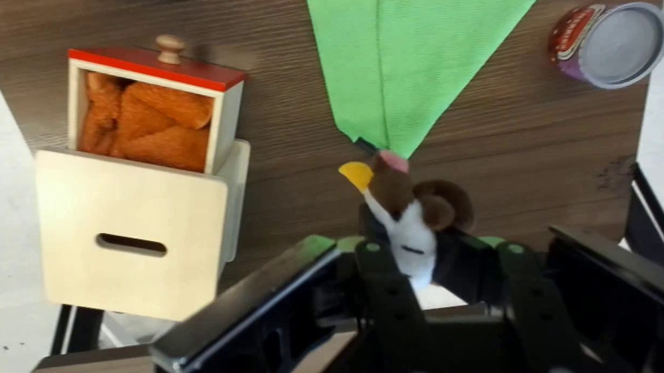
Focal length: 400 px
Q: Which lies at a shorter distance from the camera: the small brown-and-white plush toy @ x=413, y=226 or the spot at x=212, y=343?
A: The spot at x=212, y=343.
Q: quick check: the spot at x=14, y=261 or the spot at x=319, y=52 closer to cam?
A: The spot at x=319, y=52.
Q: Please give distance of the spot at x=319, y=52 from the small brown-and-white plush toy @ x=413, y=226.
A: The distance is about 268 millimeters.
Q: For the log: distance between the spot at x=627, y=195 and the spot at x=14, y=261?
A: 1537 millimeters or so.
Q: Which one is closer up, the spot at x=178, y=313 or the spot at x=627, y=195?
A: Looks like the spot at x=178, y=313.
Q: Now find how far the spot at x=562, y=83 is from the spot at x=212, y=343.
A: Looks like 414 millimeters.
Q: Based on this photo, what's the distance between the spot at x=178, y=313 and the spot at x=628, y=130?
A: Approximately 477 millimeters.
